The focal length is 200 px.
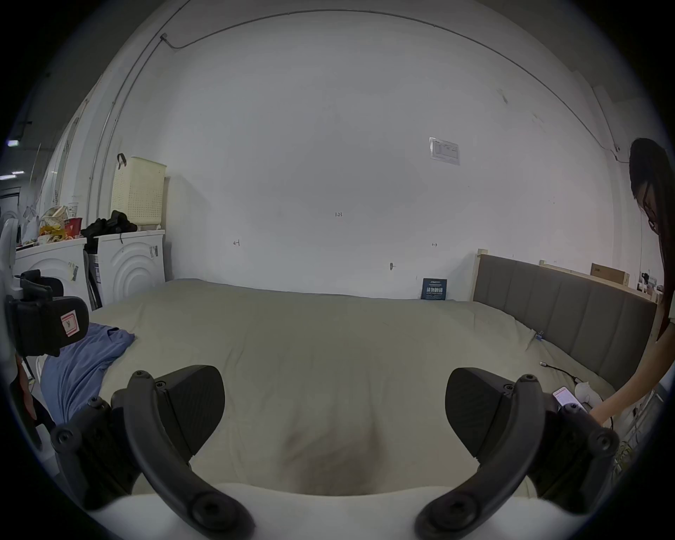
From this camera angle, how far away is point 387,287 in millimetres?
1200

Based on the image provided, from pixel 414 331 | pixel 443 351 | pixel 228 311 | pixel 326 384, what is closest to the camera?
pixel 326 384

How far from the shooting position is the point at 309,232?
3.785ft

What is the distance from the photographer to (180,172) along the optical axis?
3.566 ft

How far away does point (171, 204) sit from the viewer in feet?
3.704

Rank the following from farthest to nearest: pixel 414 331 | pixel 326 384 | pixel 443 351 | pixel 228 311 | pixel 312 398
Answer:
1. pixel 228 311
2. pixel 414 331
3. pixel 443 351
4. pixel 326 384
5. pixel 312 398

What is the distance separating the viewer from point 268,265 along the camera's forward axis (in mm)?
1192

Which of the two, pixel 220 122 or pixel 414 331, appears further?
pixel 220 122

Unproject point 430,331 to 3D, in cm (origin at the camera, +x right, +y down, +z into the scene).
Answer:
(35.9, 23.7, 69.9)

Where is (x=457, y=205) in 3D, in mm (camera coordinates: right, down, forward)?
(771, -417, 1099)

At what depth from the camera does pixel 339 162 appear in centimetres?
107.8

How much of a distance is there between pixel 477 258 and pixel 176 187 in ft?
7.257

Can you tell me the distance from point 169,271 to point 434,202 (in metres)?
1.981

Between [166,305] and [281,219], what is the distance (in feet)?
2.600

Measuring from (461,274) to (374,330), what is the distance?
849mm

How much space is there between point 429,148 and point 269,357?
1.391 m

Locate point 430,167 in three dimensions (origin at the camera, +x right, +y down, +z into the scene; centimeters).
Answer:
(58.2, -64.8, 106.6)

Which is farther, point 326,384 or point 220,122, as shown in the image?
point 220,122

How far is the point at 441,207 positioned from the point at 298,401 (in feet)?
4.084

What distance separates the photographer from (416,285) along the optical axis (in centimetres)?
119.4

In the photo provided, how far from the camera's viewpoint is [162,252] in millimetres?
1060

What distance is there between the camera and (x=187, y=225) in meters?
1.157
